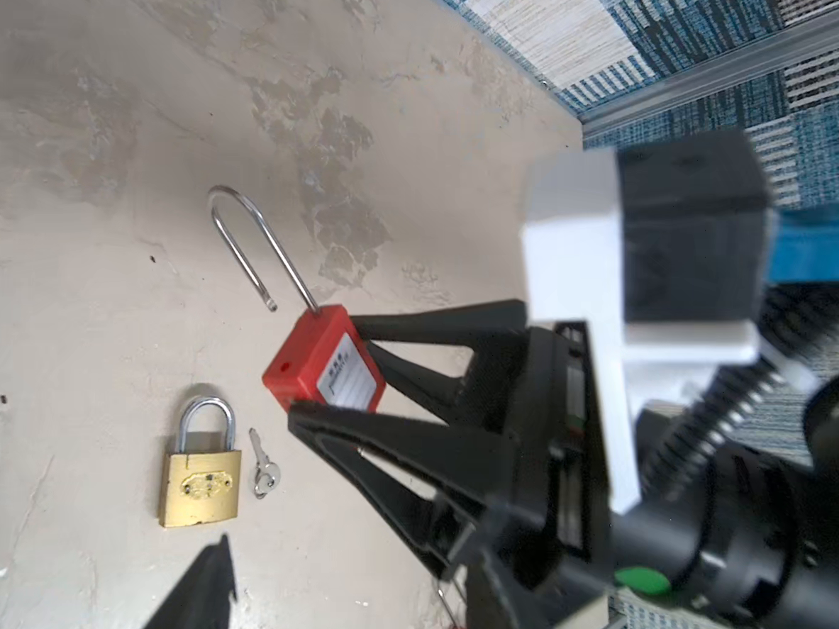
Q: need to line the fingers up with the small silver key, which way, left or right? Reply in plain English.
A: It's left for the small silver key.
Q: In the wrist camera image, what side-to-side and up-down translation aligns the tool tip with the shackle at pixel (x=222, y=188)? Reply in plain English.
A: Shift it 85 mm to the left and 4 mm up.
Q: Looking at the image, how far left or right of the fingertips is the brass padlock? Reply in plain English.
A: 89 mm to the left, more or less.
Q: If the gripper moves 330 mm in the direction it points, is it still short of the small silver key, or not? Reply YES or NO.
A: NO.
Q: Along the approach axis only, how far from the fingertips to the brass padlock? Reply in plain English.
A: 149 mm ahead.
